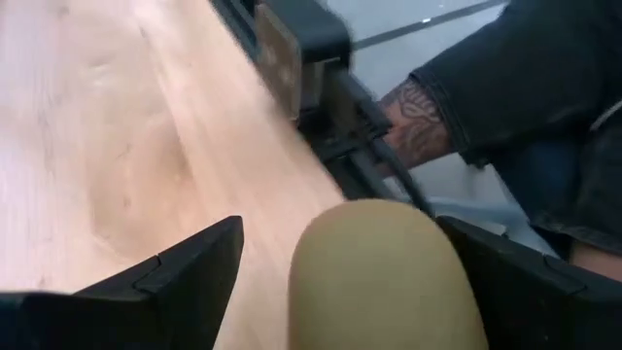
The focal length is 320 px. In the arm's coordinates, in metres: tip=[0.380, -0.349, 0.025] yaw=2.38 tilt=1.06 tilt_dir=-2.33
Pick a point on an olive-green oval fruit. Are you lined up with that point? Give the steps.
Olive-green oval fruit: pixel (389, 277)
Where the gripper would land, going straight down: (342, 233)
Gap right in the image ≈ 0.009 m
Gap up in the image ≈ -0.026 m
Image right, in the arm's axes = (cos(yaw), sin(yaw)) = (cos(2.38), sin(2.38)) = (-0.724, 0.690)
Image up, in the arm's axes = (-sin(yaw), cos(yaw)) = (-0.690, -0.724)
Move = gap right × image right + gap up × image up = 0.009 × (-0.724, 0.690) + (-0.026) × (-0.690, -0.724) = (0.011, 0.025) m
Goal = tip + move = (0.380, -0.349) + (0.011, 0.025) = (0.391, -0.324) m
Distance to move = √(0.011² + 0.025²) = 0.027 m
Lined up (within 0.02 m)? 0.027 ≥ 0.02, so no
